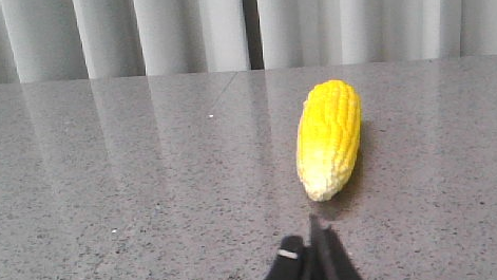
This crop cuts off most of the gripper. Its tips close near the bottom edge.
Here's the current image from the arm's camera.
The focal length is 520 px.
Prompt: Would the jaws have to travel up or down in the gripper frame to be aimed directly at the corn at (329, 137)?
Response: down

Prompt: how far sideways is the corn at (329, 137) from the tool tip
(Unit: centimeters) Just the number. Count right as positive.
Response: 1.4

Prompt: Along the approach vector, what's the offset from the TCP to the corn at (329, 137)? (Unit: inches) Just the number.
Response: 9.6

